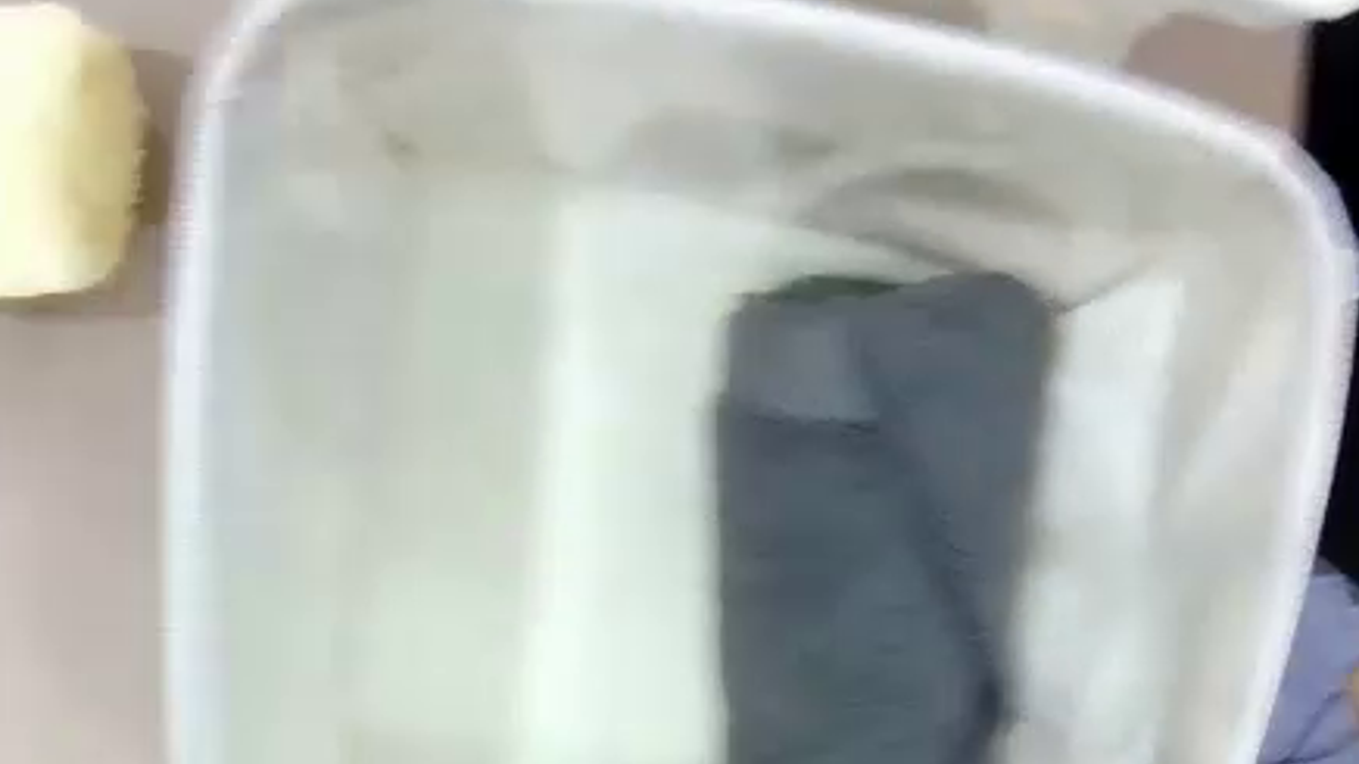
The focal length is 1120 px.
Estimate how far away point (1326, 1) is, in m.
0.164
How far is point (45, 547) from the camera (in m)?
0.305
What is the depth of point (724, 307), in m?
0.296
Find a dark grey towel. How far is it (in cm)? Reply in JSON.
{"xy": [864, 587], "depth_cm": 24.6}
